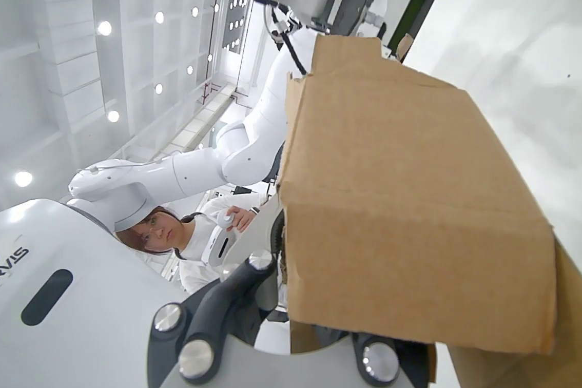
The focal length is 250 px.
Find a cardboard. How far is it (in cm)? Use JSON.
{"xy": [416, 232], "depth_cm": 5.9}
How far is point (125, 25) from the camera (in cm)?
388.3
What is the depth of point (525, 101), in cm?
22.6
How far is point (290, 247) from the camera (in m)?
0.061
